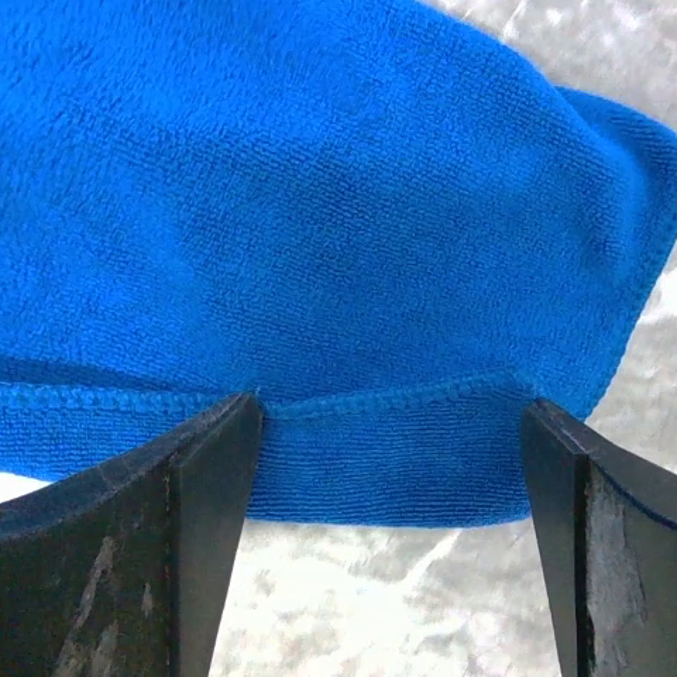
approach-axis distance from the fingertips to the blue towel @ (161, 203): 3.2 centimeters
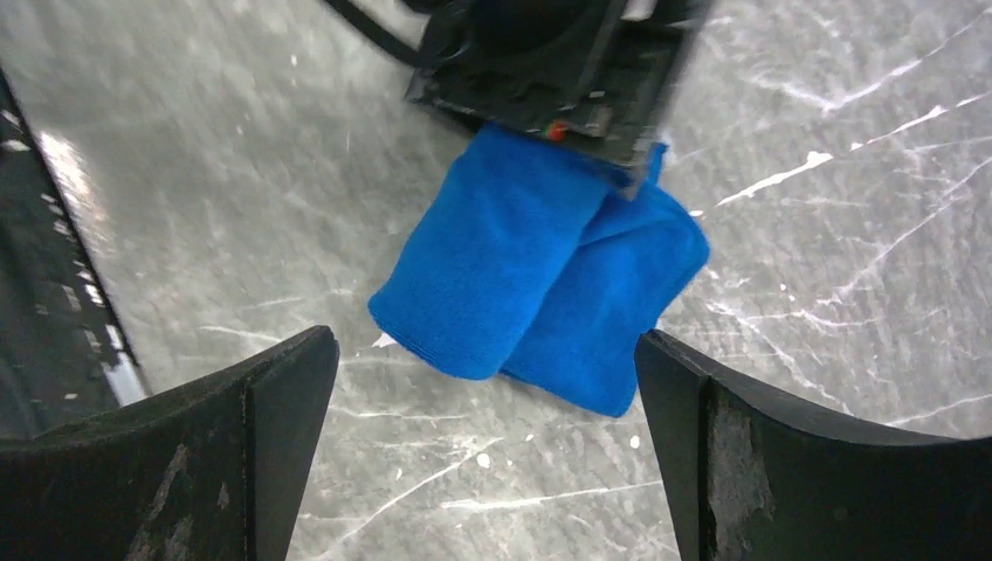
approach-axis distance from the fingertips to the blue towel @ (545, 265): 5.7 centimeters
